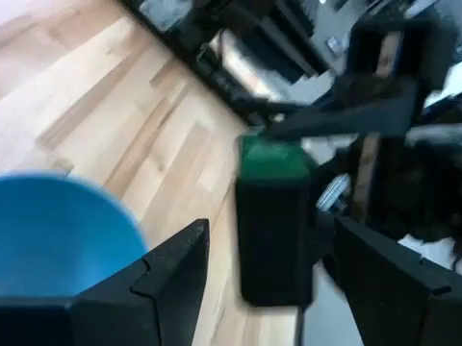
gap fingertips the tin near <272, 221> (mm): 3
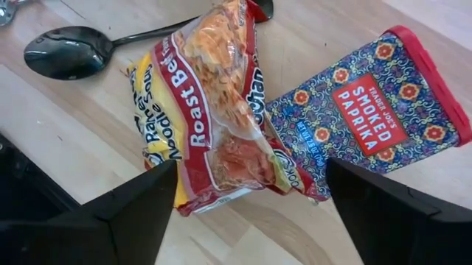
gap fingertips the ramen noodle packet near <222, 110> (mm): 37
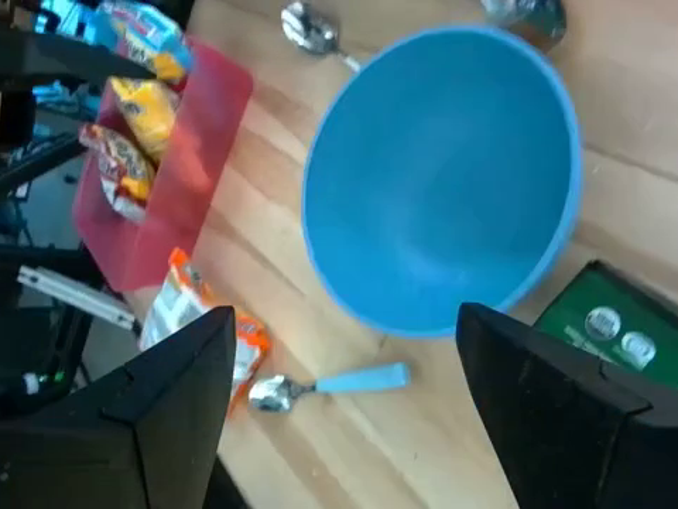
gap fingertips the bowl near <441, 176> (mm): 193
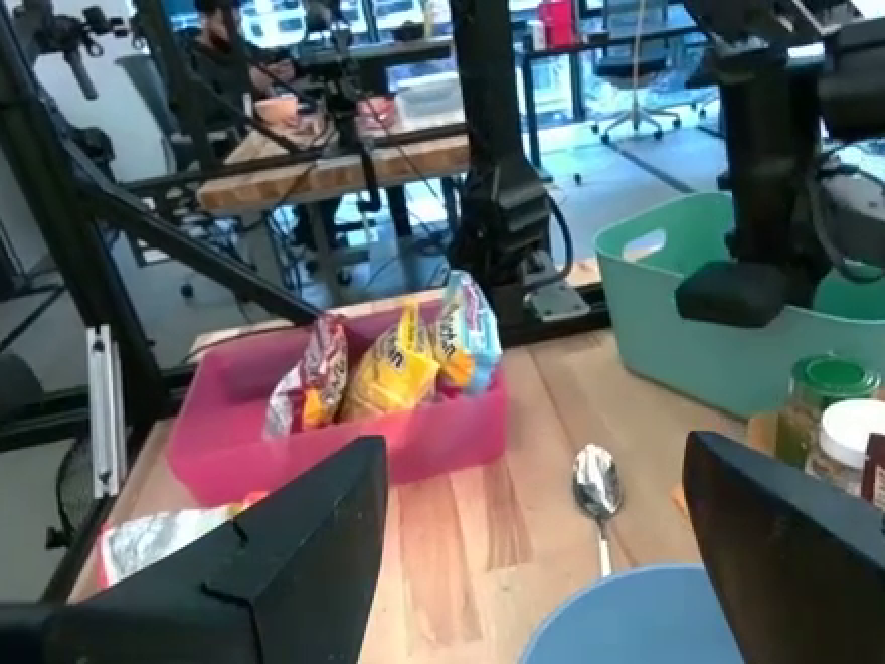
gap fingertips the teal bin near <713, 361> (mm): 422
